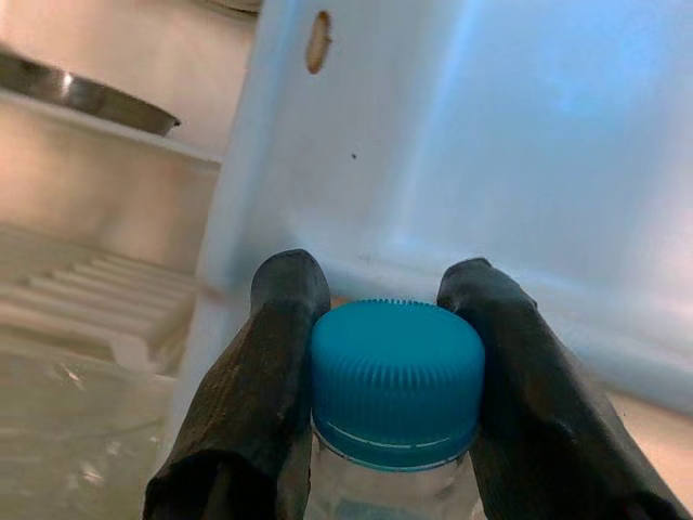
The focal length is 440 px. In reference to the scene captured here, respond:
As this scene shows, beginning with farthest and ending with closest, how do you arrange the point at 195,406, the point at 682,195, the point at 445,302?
the point at 682,195 → the point at 445,302 → the point at 195,406

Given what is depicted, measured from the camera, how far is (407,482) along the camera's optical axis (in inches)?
2.69

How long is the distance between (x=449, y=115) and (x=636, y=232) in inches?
2.83

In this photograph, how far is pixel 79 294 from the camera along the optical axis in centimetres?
32.5

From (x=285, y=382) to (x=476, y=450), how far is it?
0.122 feet

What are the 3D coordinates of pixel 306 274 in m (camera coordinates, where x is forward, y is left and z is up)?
(0.089, 0.007, -0.004)

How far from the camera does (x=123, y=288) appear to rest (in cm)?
36.0

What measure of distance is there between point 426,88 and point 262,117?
81mm

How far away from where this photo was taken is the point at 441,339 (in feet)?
0.23

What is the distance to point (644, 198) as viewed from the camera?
0.14 metres

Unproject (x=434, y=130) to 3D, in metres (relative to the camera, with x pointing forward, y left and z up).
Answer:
(0.153, -0.032, 0.044)

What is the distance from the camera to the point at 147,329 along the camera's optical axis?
31.9cm

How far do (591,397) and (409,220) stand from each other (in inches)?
3.90

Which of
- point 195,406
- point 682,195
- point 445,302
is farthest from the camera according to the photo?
point 682,195

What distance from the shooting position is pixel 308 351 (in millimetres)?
71

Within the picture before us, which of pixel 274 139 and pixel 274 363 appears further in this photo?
pixel 274 139

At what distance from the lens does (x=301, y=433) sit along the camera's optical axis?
64mm

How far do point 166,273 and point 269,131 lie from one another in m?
0.38

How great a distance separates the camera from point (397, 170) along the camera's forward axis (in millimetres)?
151

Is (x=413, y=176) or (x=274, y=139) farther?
(x=413, y=176)

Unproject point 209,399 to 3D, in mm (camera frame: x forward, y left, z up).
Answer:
(60, 19, -20)

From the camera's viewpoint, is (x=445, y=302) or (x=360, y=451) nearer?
(x=360, y=451)
